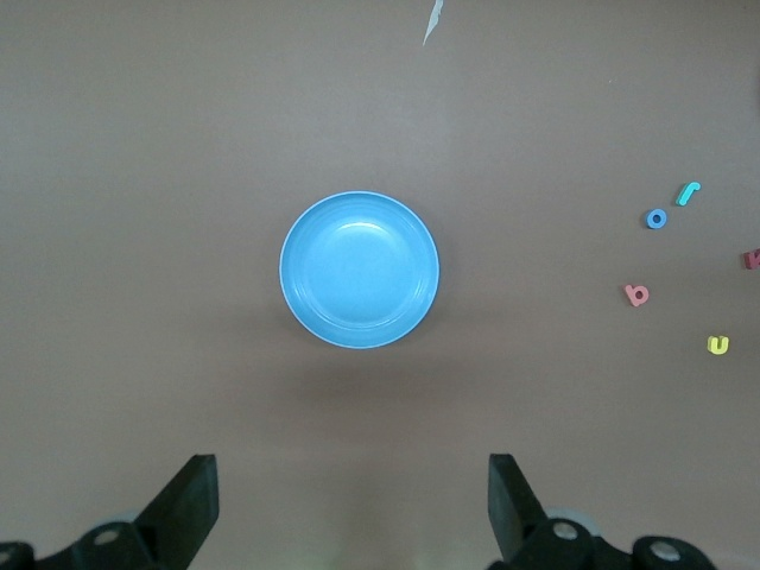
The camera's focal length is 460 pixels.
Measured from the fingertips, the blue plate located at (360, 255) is 43.6 centimeters away.
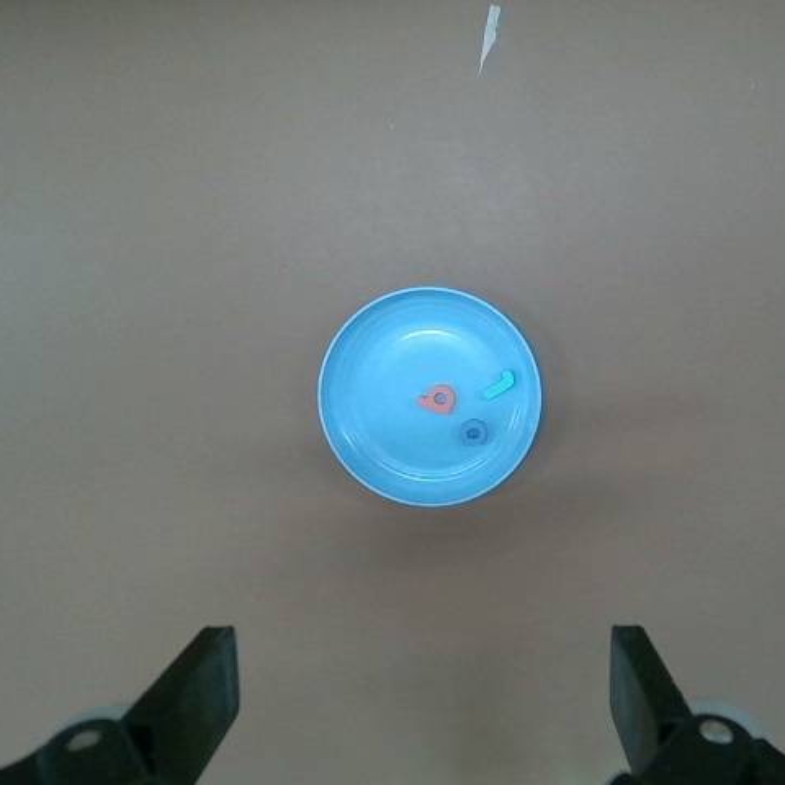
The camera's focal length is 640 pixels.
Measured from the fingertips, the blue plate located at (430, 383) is 42.1 centimeters away.
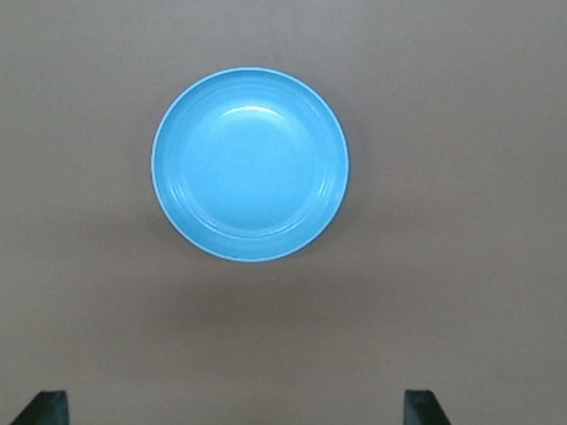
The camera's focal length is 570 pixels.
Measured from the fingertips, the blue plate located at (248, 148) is 43.5 centimeters away.
